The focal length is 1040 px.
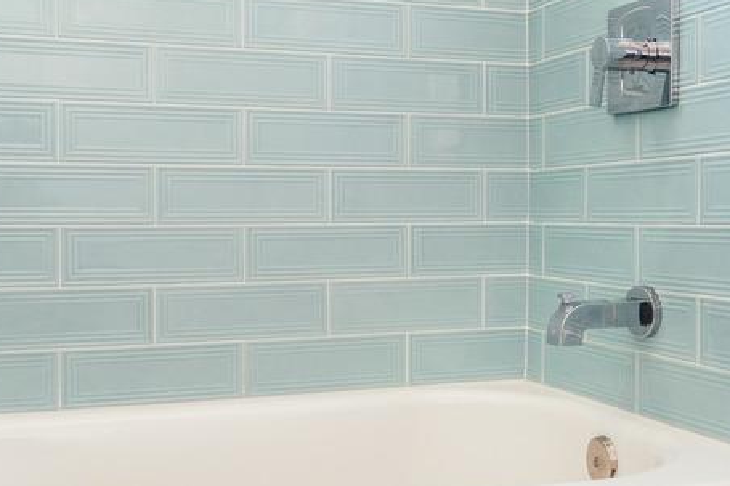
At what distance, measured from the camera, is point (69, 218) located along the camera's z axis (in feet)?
6.49

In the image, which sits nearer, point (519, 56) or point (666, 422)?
point (666, 422)

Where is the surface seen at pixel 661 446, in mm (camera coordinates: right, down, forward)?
(478, 328, 1662)

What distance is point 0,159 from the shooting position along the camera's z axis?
193 cm

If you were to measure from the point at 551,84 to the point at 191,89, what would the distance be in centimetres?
75

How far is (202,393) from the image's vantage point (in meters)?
2.07

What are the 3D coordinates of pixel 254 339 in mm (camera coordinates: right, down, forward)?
(-221, 193, 2093)

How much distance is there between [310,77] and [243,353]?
572mm

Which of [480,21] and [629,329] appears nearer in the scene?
[629,329]

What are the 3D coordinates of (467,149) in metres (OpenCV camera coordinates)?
(0.22, -0.20, 2.23)

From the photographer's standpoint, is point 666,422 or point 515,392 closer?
point 666,422

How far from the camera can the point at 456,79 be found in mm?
2219

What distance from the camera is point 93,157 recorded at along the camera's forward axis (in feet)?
6.52

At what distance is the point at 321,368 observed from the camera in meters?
2.14

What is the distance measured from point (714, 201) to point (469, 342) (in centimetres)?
73

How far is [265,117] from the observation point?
209 cm

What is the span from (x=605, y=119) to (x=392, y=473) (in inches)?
32.2

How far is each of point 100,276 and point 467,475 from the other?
822 millimetres

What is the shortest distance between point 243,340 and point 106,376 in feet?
0.88

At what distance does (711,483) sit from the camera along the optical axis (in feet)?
4.49

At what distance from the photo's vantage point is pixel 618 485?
4.43 feet
